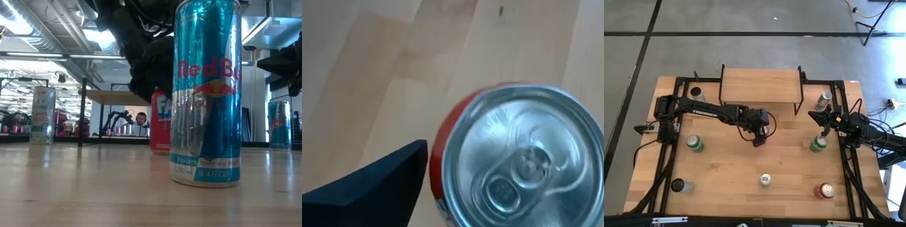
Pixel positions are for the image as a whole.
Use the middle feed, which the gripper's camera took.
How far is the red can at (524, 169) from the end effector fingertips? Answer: 2.3 centimetres
